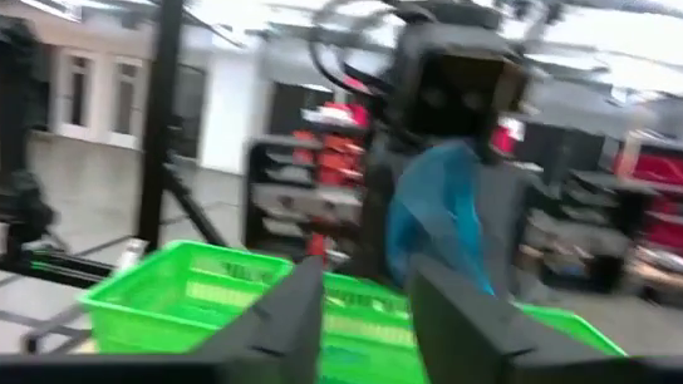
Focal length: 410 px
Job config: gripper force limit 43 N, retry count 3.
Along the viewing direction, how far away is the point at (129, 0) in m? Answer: roughly 4.69 m
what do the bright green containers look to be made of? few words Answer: Green plastic
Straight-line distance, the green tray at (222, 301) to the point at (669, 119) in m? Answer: roughly 5.52 m
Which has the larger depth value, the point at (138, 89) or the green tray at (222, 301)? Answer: the point at (138, 89)
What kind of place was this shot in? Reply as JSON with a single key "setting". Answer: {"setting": "indoor workshop or lab"}
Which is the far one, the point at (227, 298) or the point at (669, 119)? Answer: the point at (669, 119)
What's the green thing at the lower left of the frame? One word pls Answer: basket
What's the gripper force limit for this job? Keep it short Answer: 43 N
